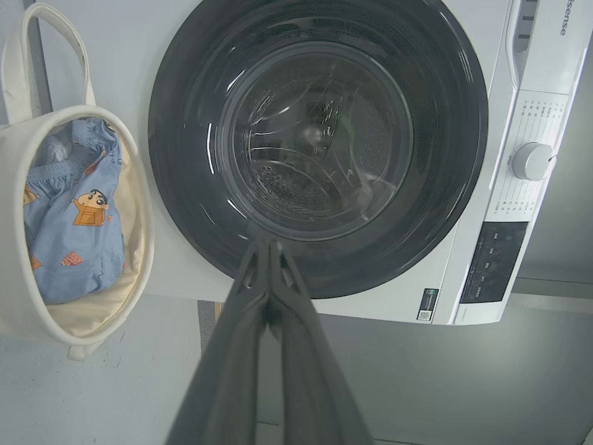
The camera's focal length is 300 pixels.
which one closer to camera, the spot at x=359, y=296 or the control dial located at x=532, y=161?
The control dial located at x=532, y=161 is the nearer one.
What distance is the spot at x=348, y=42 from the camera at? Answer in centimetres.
It's roughly 47.1 cm from the lens.
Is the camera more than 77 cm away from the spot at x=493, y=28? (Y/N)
N
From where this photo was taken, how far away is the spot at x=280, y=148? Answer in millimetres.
It's roughly 544 mm from the lens.
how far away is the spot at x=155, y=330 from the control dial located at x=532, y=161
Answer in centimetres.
~117.4 cm
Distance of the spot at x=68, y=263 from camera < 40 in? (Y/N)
Y
